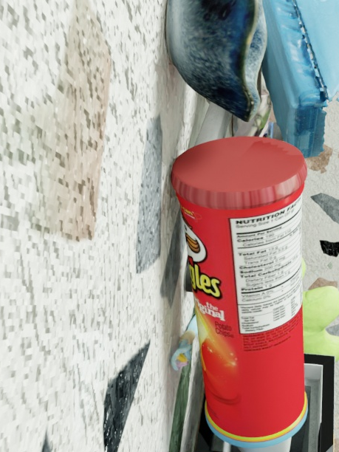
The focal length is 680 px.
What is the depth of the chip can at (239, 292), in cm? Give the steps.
Edge pixels: (239, 137), (239, 445)
Real span across the view ≈ 21.9 cm
Span in pixels = 445 - 137 = 308 px
Depth = focal length * real span / span in pixels = 680 * 21.9 / 308 = 48.4 cm
